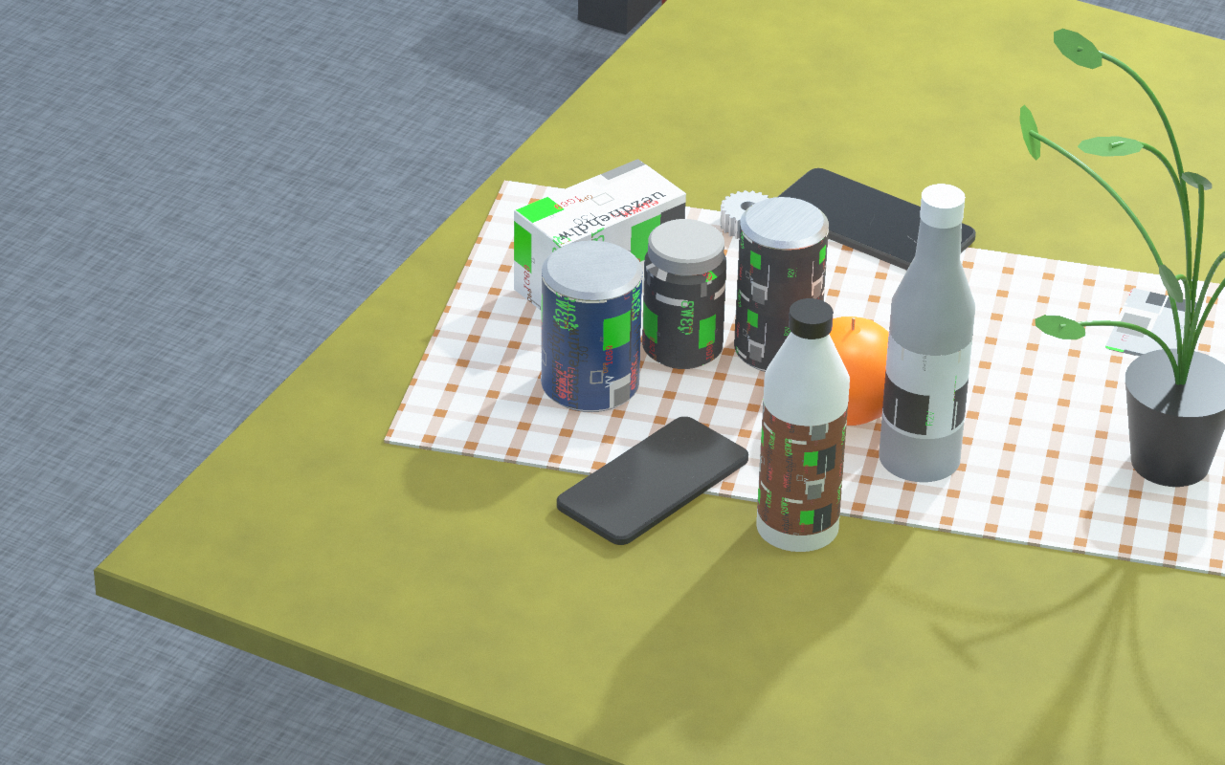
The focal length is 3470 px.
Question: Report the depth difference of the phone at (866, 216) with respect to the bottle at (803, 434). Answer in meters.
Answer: 0.39 meters.

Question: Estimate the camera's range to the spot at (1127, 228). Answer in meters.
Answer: 2.80 meters.

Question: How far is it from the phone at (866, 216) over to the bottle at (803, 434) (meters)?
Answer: 0.43 meters.

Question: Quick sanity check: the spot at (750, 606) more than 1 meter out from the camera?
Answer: Yes.

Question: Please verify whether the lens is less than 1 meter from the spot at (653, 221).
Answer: No.

